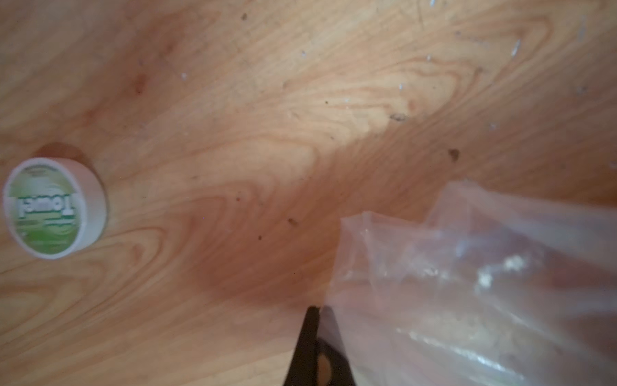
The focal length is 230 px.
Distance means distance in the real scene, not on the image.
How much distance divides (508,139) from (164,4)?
15.5cm

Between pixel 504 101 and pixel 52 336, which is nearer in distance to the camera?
pixel 504 101

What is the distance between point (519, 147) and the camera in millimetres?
87

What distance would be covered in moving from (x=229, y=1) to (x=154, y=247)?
113 millimetres

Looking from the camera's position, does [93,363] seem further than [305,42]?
Yes

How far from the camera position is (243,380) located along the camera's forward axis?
120 mm

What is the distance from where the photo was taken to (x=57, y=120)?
11.9 cm

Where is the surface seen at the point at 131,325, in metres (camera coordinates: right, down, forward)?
(-0.093, 0.065, 0.127)

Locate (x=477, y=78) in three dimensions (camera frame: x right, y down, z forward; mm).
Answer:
(66, -42, 87)

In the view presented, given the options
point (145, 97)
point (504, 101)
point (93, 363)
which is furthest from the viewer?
point (93, 363)

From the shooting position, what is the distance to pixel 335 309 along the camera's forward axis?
0.107 m

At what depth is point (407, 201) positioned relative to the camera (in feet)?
0.317

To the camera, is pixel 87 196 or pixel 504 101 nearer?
pixel 504 101

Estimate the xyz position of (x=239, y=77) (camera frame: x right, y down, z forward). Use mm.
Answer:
(-30, -48, 102)

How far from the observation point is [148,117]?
0.111m

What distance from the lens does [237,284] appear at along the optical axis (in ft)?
0.375

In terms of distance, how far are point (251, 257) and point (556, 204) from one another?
12.8cm

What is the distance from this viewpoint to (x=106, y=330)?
13.0cm

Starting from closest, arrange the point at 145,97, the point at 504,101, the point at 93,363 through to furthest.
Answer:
the point at 504,101
the point at 145,97
the point at 93,363

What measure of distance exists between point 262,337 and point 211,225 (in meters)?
0.057

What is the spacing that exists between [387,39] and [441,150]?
0.047 m

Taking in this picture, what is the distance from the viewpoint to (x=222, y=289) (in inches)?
4.56

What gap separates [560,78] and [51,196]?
0.222 m
